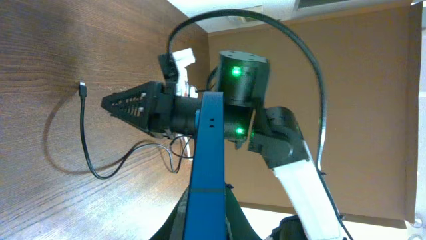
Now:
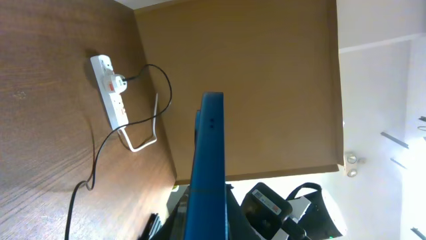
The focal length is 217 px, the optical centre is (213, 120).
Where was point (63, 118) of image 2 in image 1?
hidden
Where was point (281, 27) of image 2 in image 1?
[352, 61]
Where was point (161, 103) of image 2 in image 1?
hidden
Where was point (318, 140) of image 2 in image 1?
[382, 187]
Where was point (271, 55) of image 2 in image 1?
[338, 88]
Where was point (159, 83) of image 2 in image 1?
hidden
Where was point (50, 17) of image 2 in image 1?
[153, 31]
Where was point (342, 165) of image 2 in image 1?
[412, 222]
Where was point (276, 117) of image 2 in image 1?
[334, 153]
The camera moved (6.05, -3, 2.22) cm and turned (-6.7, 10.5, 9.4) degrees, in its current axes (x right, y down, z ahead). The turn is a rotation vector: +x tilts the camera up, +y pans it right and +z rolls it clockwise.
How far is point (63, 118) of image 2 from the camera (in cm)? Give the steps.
Same point in image 1: hidden, so can't triangulate
Depth ≈ 44.2 cm
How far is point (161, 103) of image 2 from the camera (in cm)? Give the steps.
Same point in image 1: hidden, so can't triangulate
Depth ≈ 100.7 cm
